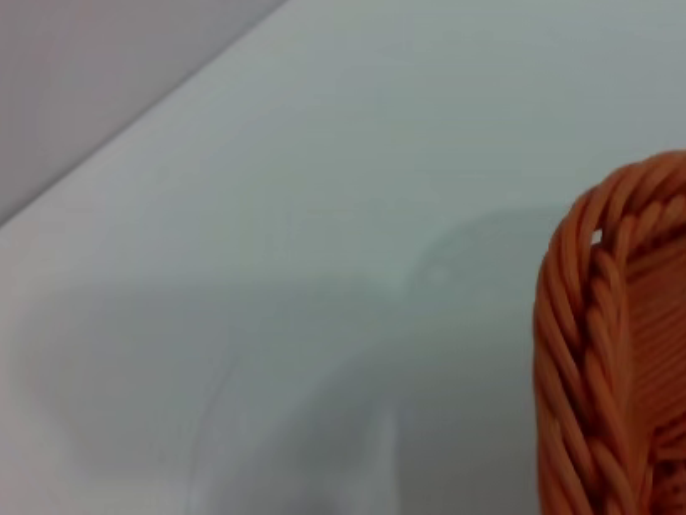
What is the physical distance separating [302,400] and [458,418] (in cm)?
4.6

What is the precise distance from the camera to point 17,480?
11.59 inches

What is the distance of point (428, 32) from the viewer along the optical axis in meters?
0.35

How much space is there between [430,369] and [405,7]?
0.13m

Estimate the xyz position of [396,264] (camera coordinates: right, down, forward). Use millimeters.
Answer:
(16, 2, 313)

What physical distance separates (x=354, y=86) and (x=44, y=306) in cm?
12.0

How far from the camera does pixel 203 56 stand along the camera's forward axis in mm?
345

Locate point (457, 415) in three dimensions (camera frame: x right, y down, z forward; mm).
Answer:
(33, 46, 293)

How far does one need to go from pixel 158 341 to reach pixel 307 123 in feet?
0.28

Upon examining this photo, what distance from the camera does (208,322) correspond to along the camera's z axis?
0.31 metres

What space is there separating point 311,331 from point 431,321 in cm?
3.6

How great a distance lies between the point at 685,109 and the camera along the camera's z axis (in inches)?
12.94

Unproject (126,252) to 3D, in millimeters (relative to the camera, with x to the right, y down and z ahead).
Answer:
(-66, -1, 320)

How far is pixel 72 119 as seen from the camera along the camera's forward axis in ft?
1.05

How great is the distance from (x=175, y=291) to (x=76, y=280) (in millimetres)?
30

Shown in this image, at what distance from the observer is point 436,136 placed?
0.33 meters

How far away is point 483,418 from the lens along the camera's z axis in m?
0.29

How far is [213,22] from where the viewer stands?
337 mm
